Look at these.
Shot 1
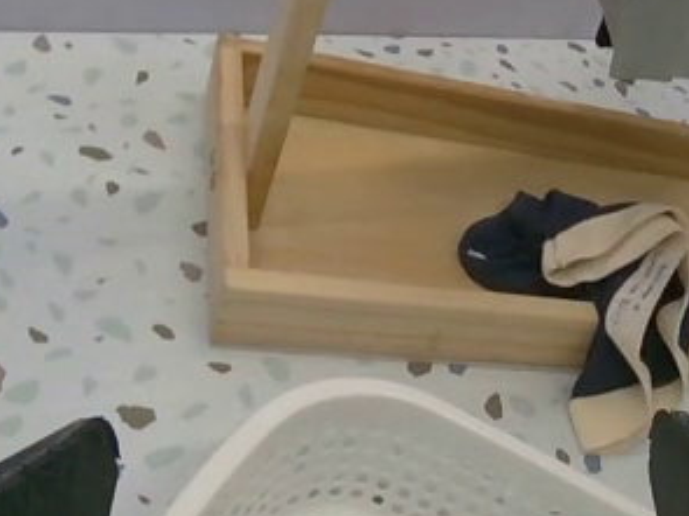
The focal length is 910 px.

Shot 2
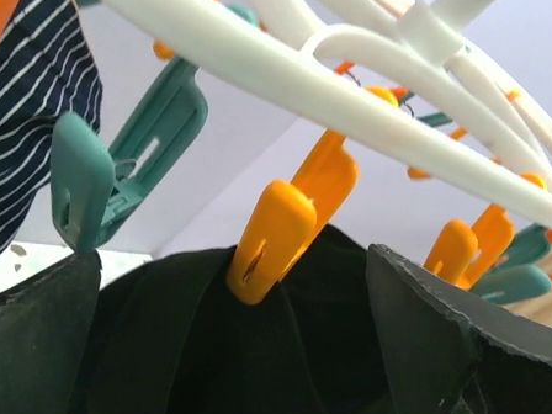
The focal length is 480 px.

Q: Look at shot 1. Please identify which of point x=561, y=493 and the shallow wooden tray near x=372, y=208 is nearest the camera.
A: point x=561, y=493
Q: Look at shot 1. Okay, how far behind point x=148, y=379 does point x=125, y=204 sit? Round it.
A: 9 cm
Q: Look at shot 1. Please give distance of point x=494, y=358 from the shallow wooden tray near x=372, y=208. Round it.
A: 14 cm
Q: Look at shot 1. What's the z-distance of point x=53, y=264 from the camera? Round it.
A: 53 cm
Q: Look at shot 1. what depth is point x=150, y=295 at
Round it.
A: 54 cm
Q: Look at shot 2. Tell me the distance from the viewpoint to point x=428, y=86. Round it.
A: 17 cm
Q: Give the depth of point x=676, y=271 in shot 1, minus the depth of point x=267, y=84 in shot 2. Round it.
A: 46 cm
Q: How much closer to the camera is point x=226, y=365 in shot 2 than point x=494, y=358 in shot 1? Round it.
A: 41 cm
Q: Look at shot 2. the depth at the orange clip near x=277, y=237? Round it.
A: 13 cm
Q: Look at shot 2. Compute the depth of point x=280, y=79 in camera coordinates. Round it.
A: 10 cm
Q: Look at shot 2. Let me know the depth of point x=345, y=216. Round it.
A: 61 cm
